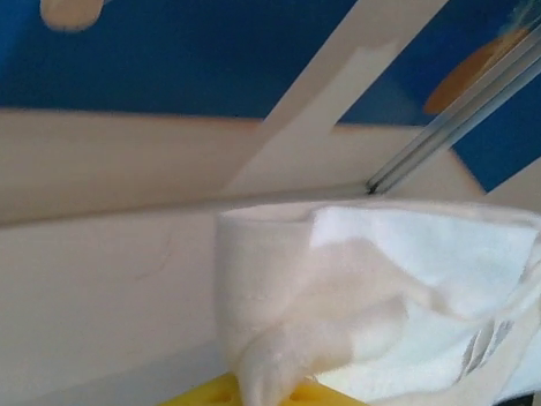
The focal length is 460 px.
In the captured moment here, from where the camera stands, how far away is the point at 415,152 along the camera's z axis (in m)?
0.78

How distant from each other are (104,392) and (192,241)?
187 mm

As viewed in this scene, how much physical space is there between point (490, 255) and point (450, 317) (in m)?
0.02

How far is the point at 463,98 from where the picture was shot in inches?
27.72

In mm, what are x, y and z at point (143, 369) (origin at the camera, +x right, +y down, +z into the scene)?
(-108, 142, 375)

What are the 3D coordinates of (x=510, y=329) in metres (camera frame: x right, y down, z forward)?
(0.084, 0.044, 0.158)

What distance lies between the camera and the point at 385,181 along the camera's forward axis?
82.1 centimetres

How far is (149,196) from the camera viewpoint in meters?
0.48

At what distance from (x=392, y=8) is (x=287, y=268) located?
39.4cm

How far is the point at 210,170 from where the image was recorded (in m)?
0.50

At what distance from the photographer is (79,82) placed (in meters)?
0.31

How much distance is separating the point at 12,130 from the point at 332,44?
0.912 ft

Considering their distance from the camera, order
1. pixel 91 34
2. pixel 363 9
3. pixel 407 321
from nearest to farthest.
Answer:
pixel 407 321, pixel 91 34, pixel 363 9

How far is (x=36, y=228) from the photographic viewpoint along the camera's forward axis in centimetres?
39.6

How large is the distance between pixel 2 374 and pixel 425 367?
31.0 centimetres

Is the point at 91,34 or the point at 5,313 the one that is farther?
the point at 5,313

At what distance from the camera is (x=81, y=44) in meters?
0.29

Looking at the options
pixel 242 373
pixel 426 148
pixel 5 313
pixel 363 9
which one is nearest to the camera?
pixel 242 373

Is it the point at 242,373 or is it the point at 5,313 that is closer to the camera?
the point at 242,373

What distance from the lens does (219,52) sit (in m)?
0.36

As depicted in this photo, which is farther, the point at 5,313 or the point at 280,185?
the point at 280,185

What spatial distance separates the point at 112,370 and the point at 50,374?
0.05 metres

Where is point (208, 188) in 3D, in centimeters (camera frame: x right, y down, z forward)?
(-7.4, -1.7, 53.3)
